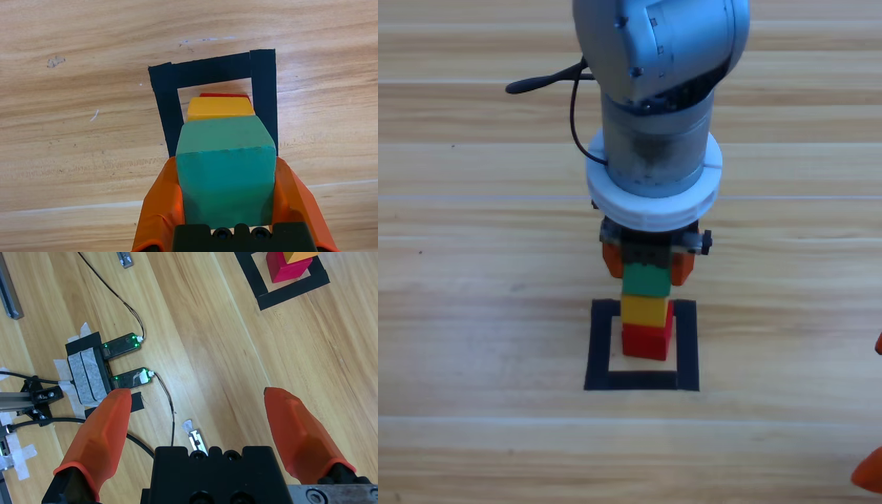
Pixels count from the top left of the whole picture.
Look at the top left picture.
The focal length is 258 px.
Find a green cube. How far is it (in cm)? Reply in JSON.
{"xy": [226, 171], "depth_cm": 11.0}
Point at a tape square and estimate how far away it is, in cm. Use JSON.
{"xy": [166, 102], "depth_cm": 22.2}
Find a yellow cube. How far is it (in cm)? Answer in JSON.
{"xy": [220, 107], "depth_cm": 15.8}
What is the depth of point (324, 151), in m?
0.23
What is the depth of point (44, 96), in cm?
22.5
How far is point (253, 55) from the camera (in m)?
0.20
